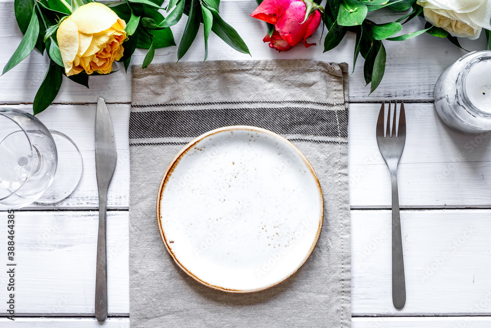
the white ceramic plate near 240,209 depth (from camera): 42 cm
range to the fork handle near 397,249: 42 cm
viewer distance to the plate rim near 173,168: 41 cm
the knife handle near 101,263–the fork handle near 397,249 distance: 30 cm
